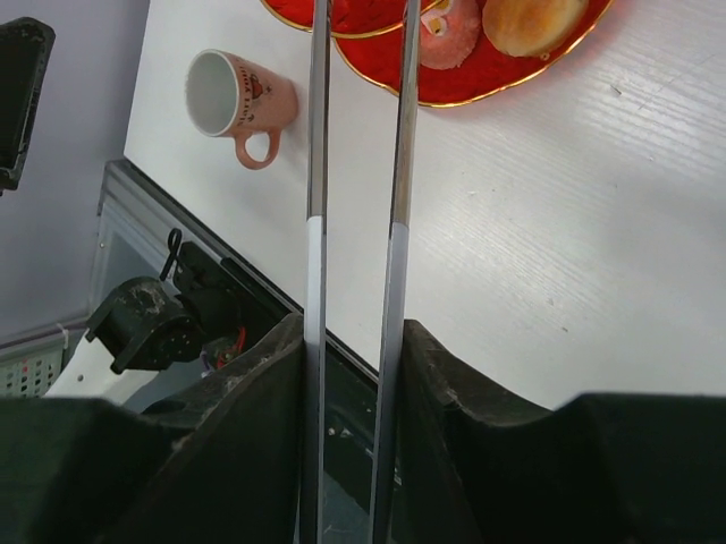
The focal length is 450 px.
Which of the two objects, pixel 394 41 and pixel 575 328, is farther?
pixel 394 41

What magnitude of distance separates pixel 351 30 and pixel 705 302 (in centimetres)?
27.5

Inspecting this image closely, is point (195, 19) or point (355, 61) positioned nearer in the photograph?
point (355, 61)

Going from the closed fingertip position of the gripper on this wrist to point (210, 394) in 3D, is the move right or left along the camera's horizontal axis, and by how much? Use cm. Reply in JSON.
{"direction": "left", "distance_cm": 2.4}

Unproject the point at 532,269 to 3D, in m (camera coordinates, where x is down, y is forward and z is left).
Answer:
(0.000, 0.340, -0.132)

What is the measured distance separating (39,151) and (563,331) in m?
0.62

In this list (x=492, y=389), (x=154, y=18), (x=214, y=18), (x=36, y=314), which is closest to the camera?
(x=492, y=389)

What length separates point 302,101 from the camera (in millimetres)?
426

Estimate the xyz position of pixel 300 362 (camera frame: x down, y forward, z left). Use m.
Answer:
(0.022, 0.103, 0.014)

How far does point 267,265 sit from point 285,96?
0.18 meters

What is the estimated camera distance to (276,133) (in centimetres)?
42.3

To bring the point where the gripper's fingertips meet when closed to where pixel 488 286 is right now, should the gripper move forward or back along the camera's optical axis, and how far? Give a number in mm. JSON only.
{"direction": "forward", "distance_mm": 212}

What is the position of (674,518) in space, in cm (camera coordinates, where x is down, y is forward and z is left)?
(1.6, 2.9, -2.0)

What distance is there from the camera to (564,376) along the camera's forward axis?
1.122 ft

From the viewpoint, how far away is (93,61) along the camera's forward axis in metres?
0.54

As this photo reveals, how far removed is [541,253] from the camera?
33.4 cm

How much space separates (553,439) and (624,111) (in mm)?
323

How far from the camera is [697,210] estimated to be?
277 millimetres

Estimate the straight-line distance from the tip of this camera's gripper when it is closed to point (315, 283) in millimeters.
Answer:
37

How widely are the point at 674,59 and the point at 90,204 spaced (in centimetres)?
69.7

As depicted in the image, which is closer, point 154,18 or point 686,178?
point 686,178

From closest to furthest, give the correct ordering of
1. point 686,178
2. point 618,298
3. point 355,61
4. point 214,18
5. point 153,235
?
point 686,178 < point 618,298 < point 355,61 < point 214,18 < point 153,235

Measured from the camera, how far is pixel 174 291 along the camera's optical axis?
58.8cm

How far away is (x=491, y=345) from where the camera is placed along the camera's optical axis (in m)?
0.37

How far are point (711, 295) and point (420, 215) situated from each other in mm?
210

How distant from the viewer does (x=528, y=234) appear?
337 millimetres

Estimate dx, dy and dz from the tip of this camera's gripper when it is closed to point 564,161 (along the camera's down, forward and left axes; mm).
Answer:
(-95, 165, -147)
